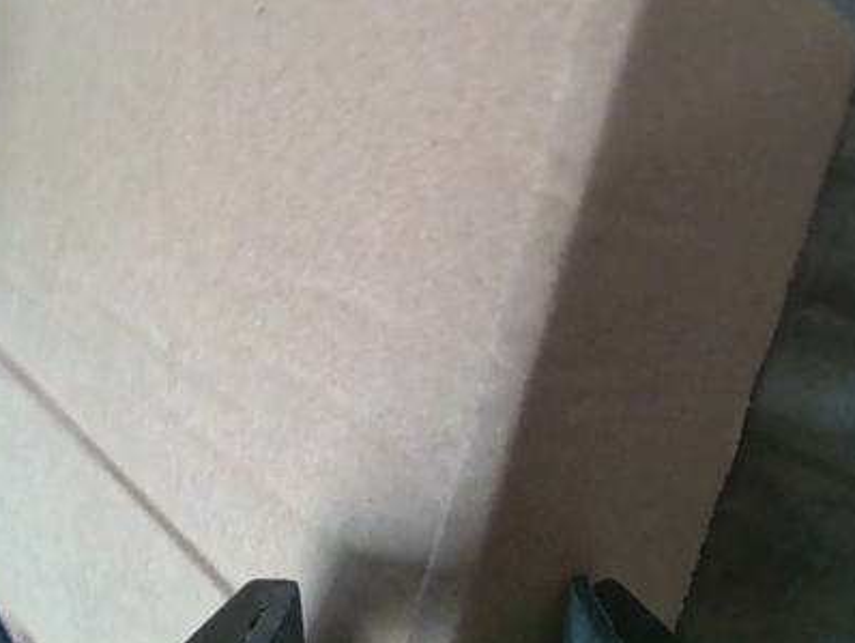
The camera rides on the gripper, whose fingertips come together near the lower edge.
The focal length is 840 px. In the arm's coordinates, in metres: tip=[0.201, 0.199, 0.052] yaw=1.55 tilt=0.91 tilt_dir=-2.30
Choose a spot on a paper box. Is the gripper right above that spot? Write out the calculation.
Paper box: pixel (372, 233)
Where the gripper would land: (432, 627)
Offset right in the image ~ 0.002 m
Offset up in the image ~ 0.043 m
Image right, in the arm's axes = (cos(yaw), sin(yaw)) = (cos(1.55), sin(1.55)) = (0.021, 1.000)
Image up, in the arm's axes = (-sin(yaw), cos(yaw)) = (-1.000, 0.021)
Move = offset right * image right + offset up * image up = 0.002 * (0.021, 1.000) + 0.043 * (-1.000, 0.021) = (-0.043, 0.003) m
Goal = tip + move = (0.201, 0.199) + (-0.043, 0.003) = (0.158, 0.202) m
Length of the move = sqrt((-0.043)**2 + 0.003**2) = 0.043 m
Lined up (within 0.02 m)? 0.043 >= 0.02, so no
